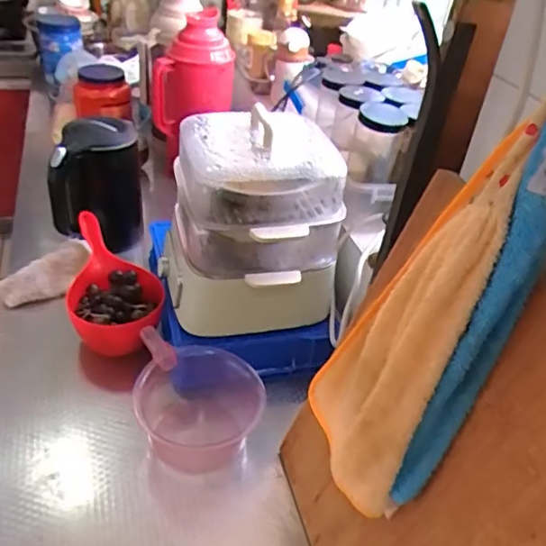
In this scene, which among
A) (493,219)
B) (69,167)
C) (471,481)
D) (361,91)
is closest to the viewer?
(493,219)

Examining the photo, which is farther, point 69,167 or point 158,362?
point 69,167

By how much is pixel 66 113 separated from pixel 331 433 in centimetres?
126.3

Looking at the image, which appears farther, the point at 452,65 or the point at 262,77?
the point at 262,77

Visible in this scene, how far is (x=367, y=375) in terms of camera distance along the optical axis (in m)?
0.589

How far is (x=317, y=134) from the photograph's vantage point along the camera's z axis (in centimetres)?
83.3

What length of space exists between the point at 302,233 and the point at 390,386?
0.876 feet

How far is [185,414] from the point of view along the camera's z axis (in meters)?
0.811

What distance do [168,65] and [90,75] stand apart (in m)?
0.253

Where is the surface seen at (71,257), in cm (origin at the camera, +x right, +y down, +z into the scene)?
(-35.9, -2.8, 99.4)

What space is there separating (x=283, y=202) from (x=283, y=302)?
0.158 m

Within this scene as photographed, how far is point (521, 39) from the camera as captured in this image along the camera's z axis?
453 mm

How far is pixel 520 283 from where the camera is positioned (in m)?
0.414

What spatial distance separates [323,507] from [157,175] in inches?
39.53

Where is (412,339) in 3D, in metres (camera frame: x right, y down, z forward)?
(0.117, 0.056, 0.469)

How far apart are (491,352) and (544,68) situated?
0.744 ft

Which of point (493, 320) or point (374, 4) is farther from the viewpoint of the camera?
point (374, 4)

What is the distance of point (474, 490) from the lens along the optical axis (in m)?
0.461

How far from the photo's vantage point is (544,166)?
391mm

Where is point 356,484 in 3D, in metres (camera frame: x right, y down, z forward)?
(0.081, 0.206, 0.543)

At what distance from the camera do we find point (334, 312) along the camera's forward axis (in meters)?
0.847

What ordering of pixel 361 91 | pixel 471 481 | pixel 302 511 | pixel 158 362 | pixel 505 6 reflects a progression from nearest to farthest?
pixel 471 481
pixel 505 6
pixel 302 511
pixel 158 362
pixel 361 91

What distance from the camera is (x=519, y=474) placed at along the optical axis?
42.6 cm
